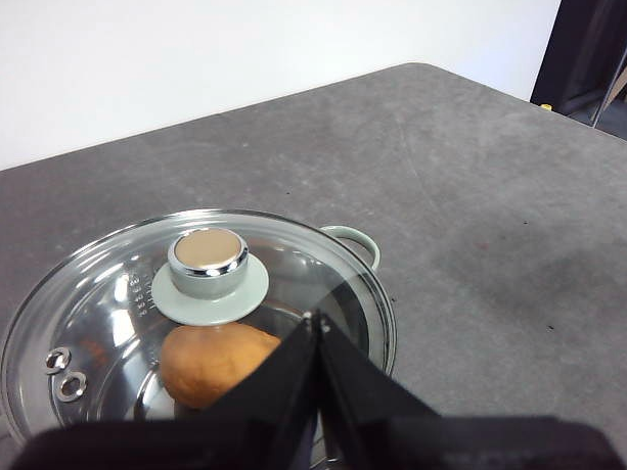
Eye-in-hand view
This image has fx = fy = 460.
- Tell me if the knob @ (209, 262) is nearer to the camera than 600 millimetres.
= yes
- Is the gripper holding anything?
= No, the gripper doesn't appear to be holding anything.
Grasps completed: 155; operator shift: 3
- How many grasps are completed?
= 155 grasps
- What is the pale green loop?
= A side handle
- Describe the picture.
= Dark gripper jaws are in front of a glass-lidded pot on a grey table, with a lumpy orange-brown item near the lid's knob.
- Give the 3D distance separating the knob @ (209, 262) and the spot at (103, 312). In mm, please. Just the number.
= 125
